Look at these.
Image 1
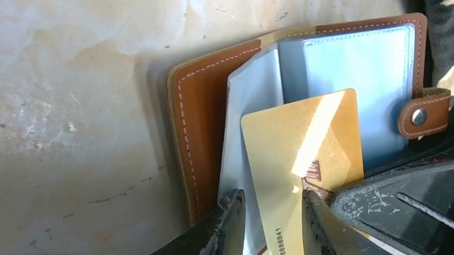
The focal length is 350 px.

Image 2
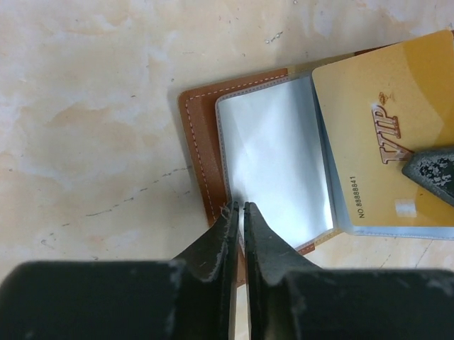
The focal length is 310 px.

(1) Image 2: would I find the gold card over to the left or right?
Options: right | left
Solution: right
